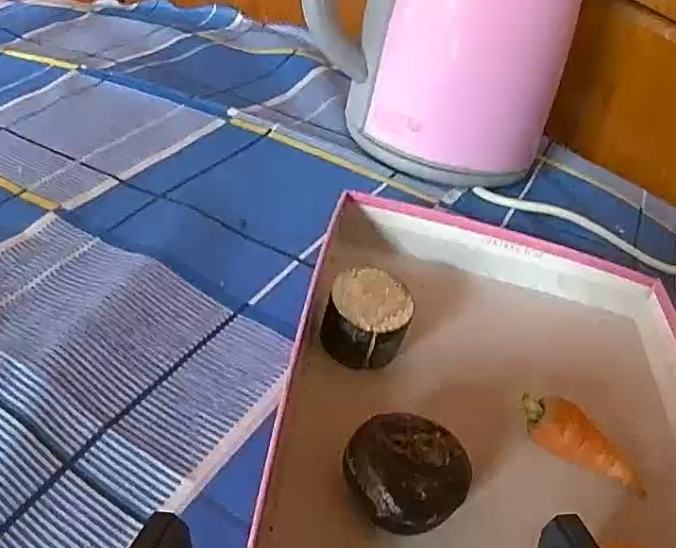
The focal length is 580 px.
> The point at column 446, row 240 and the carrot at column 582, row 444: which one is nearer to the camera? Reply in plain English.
The carrot at column 582, row 444 is in front.
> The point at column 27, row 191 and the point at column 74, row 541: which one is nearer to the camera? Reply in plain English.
The point at column 74, row 541 is in front.
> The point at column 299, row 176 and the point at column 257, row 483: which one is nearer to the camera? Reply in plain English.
The point at column 257, row 483 is in front.
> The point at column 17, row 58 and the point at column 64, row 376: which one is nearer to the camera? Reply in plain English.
The point at column 64, row 376 is in front.
